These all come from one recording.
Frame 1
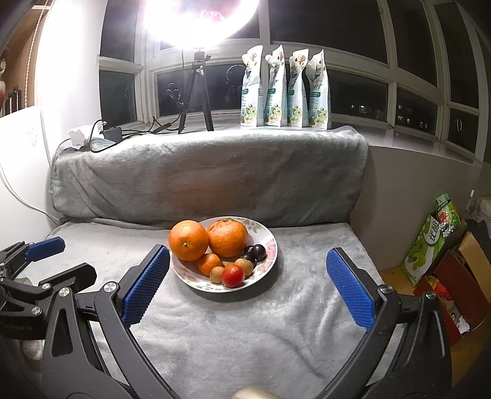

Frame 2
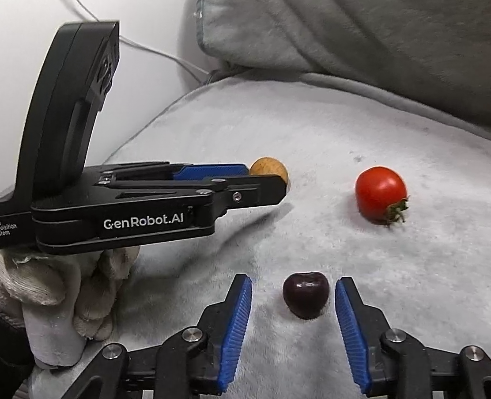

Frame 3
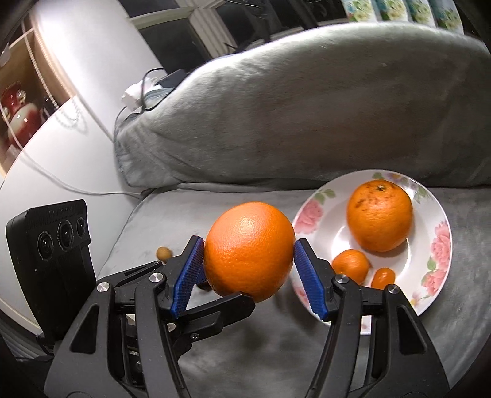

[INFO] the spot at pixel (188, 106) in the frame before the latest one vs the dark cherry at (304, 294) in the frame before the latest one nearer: The dark cherry at (304, 294) in the frame before the latest one.
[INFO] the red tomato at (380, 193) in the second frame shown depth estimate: 14.1 centimetres.
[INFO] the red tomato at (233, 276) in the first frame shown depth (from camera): 23.0 centimetres.
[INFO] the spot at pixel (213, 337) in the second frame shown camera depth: 7.7 centimetres.
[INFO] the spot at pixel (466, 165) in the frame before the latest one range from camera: 15.4 centimetres.
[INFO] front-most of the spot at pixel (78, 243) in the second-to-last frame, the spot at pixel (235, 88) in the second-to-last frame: The spot at pixel (78, 243) in the second-to-last frame.
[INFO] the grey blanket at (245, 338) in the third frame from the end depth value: 18.6 centimetres.
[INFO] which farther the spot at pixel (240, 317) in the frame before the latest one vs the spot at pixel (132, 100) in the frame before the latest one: The spot at pixel (132, 100) in the frame before the latest one.
